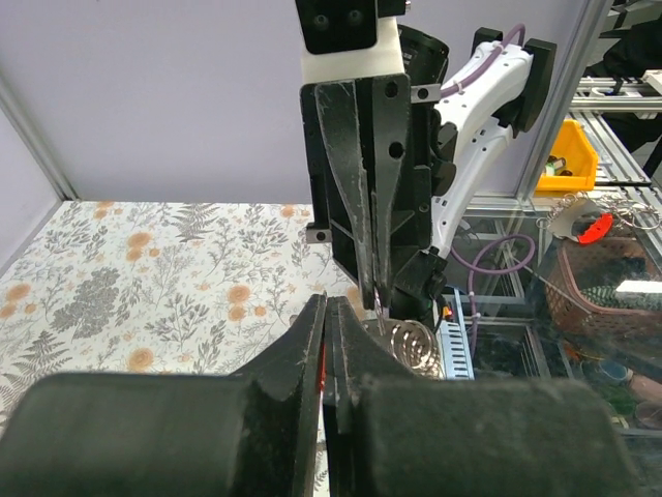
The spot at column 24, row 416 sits 32 mm from the camera.
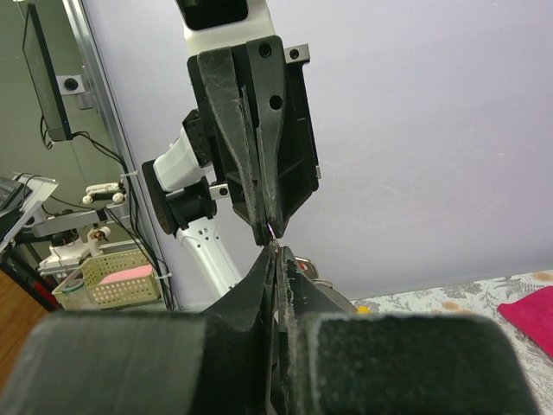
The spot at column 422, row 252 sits 837 mm from the camera.
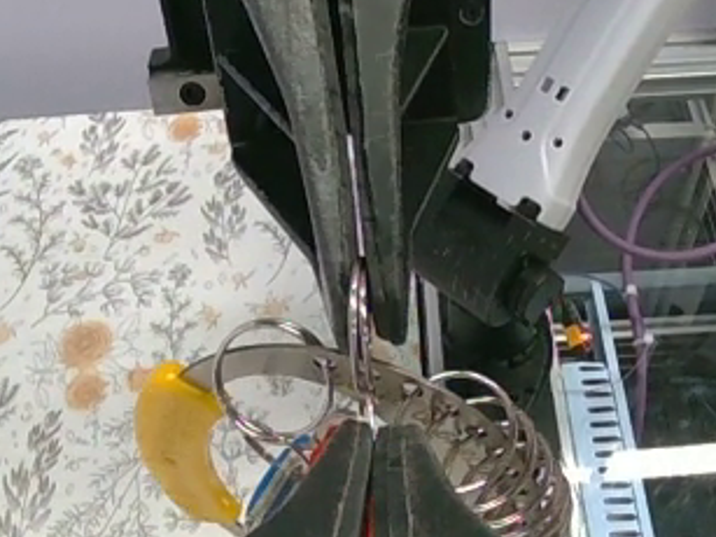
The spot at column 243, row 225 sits 720 mm from the camera.
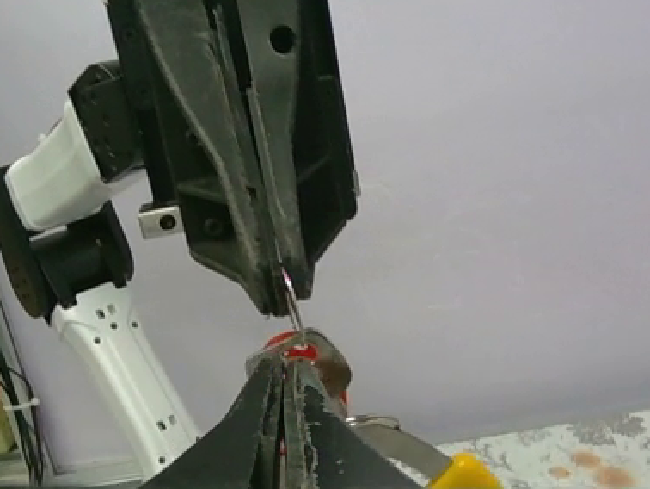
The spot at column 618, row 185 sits 814 mm from the camera.
